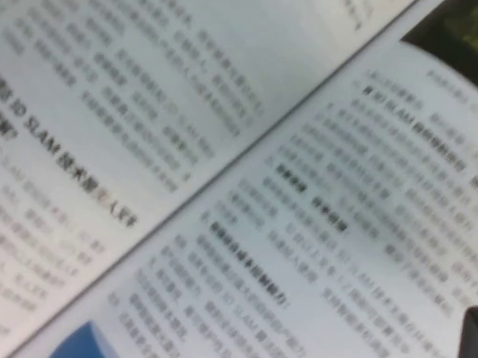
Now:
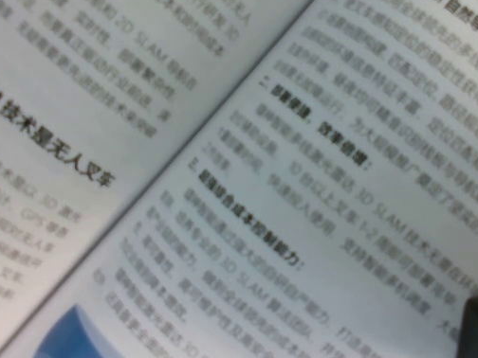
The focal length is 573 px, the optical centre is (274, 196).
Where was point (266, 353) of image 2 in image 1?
out of view
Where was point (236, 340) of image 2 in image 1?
out of view
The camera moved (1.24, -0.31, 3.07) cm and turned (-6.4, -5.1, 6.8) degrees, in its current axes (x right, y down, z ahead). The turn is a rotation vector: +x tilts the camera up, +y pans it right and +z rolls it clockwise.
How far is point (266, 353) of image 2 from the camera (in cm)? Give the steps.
Match in image 1: out of view, so can't triangulate
Depth ≈ 12.1 cm
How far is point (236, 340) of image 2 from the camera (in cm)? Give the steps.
Match in image 1: out of view, so can't triangulate
Depth ≈ 12.2 cm
